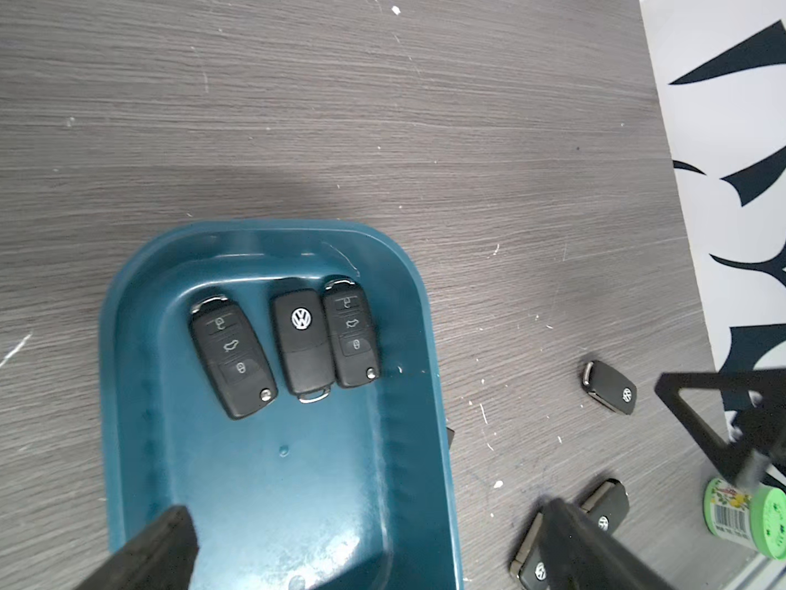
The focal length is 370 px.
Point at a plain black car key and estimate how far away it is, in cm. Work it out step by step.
Position in the image: (296, 308)
Edge pixels: (280, 352), (328, 341)
Span in the image = sqrt((328 - 280)^2 + (352 - 341)^2) = 49 px
True span ≈ 3.1 cm
Distance from the camera = focal length * true span / span in the image = 370 * 3.1 / 49 = 23.4 cm
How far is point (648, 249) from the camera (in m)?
0.460
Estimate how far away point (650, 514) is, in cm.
39.9
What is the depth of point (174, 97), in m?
0.240
